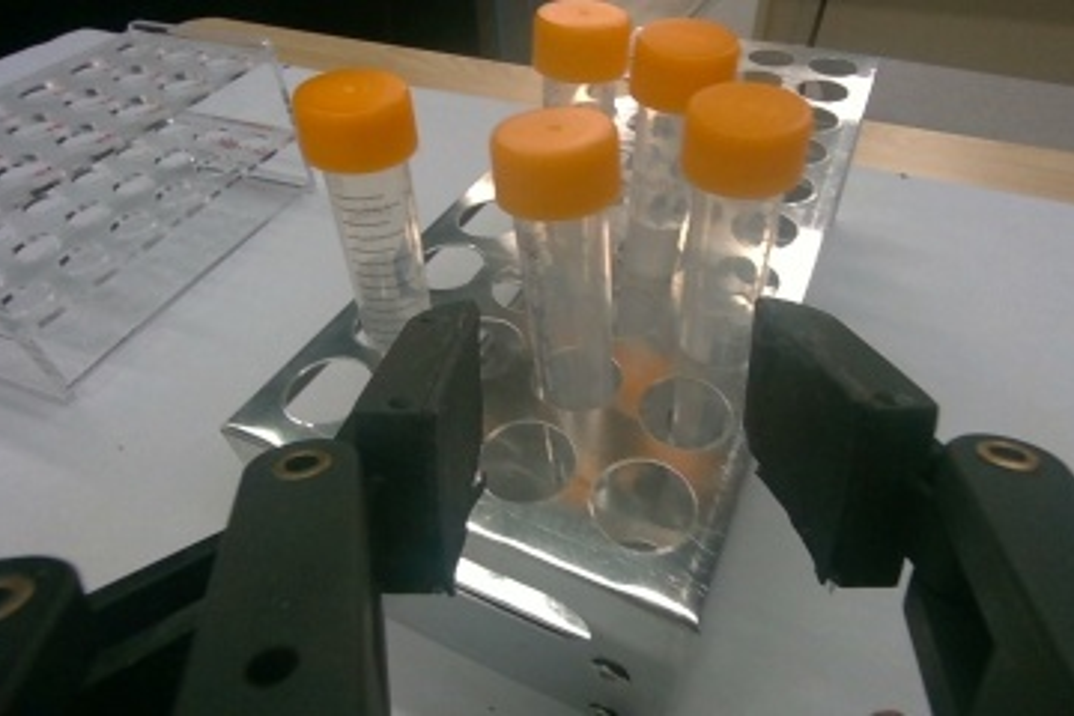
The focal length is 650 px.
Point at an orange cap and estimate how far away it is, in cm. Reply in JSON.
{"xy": [353, 102], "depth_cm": 11.2}
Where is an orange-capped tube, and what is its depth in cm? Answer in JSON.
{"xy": [553, 144], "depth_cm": 9.7}
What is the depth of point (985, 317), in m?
0.261
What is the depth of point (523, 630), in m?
0.139
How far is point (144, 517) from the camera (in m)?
0.201
